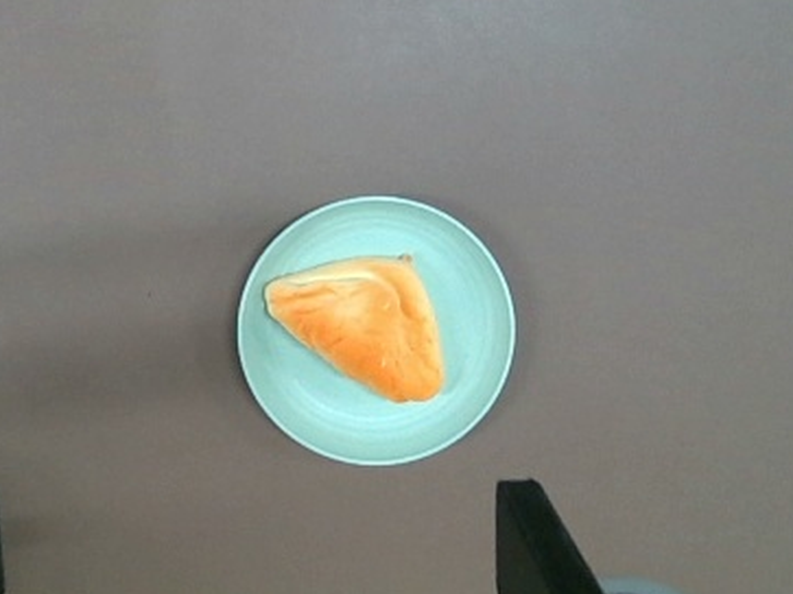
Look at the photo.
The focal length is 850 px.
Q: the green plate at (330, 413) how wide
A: Just about 20.0 centimeters.
